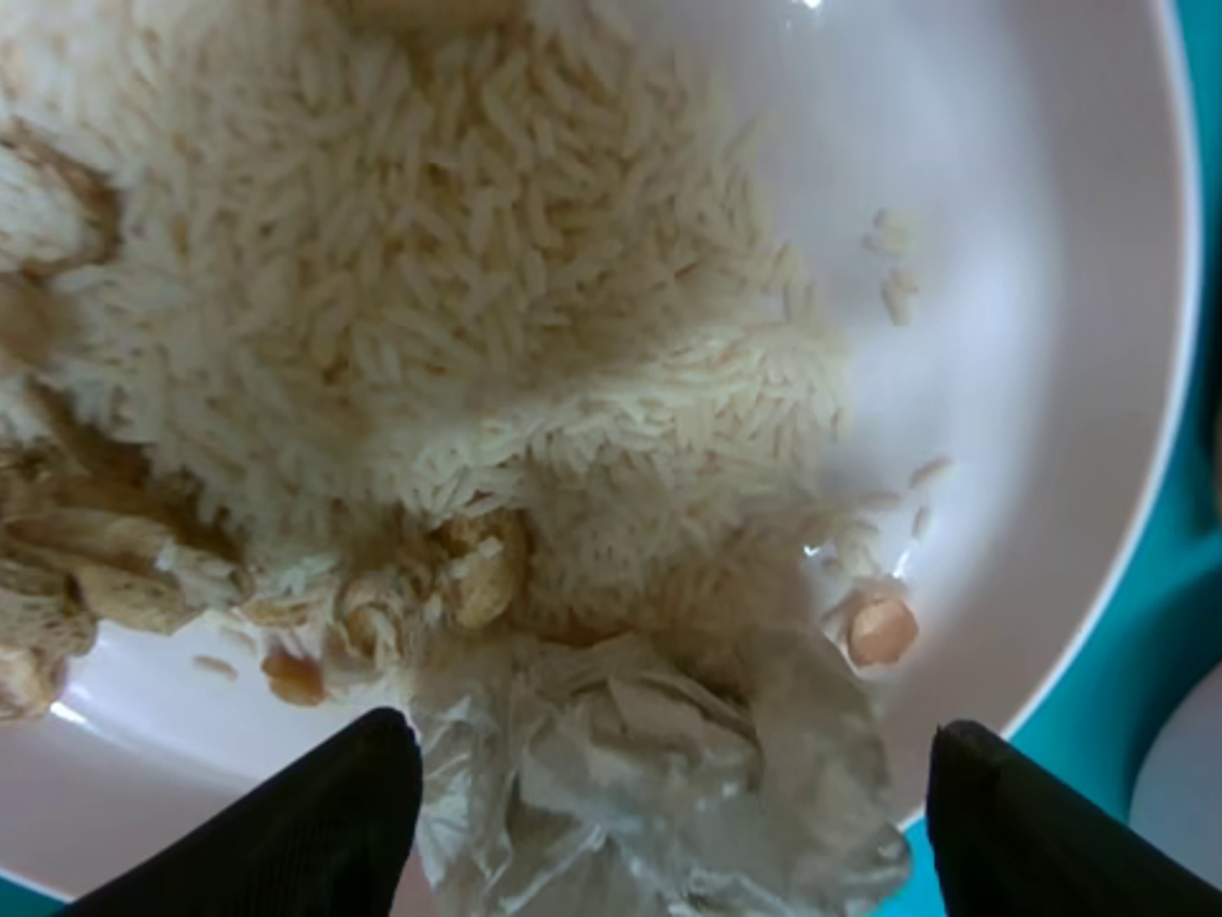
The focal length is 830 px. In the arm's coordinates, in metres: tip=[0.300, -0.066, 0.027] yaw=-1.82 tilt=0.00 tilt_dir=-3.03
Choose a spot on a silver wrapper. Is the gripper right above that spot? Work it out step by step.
Silver wrapper: pixel (653, 780)
Where the gripper would land: (669, 753)
Gap right in the image ≈ -0.001 m
Gap up in the image ≈ 0.001 m
Image right, in the arm's axes = (cos(yaw), sin(yaw)) = (cos(-1.82), sin(-1.82)) = (-0.247, -0.969)
Image up, in the arm's axes = (-sin(yaw), cos(yaw)) = (0.969, -0.247)
Move = gap right × image right + gap up × image up = -0.001 × (-0.247, -0.969) + 0.001 × (0.969, -0.247) = (0.001, 0.001) m
New position = tip + move = (0.300, -0.066) + (0.001, 0.001) = (0.301, -0.065) m
Distance to move = √(0.001² + 0.001²) = 0.001 m
Lined up (within 0.02 m)? 0.001 < 0.02, so yes
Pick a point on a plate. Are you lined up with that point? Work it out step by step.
Plate: pixel (1057, 383)
Where the gripper would land: (669, 753)
Gap right in the image ≈ 0.046 m
Gap up in the image ≈ 0.038 m
Image right, in the arm's axes = (cos(yaw), sin(yaw)) = (cos(-1.82), sin(-1.82)) = (-0.247, -0.969)
Image up, in the arm's axes = (-sin(yaw), cos(yaw)) = (0.969, -0.247)
Move = gap right × image right + gap up × image up = 0.046 × (-0.247, -0.969) + 0.038 × (0.969, -0.247) = (0.025, -0.054) m
New position = tip + move = (0.300, -0.066) + (0.025, -0.054) = (0.325, -0.120) m
Distance to move = √(0.025² + (-0.054)²) = 0.060 m
Lined up (within 0.02 m)? 0.060 ≥ 0.02, so no
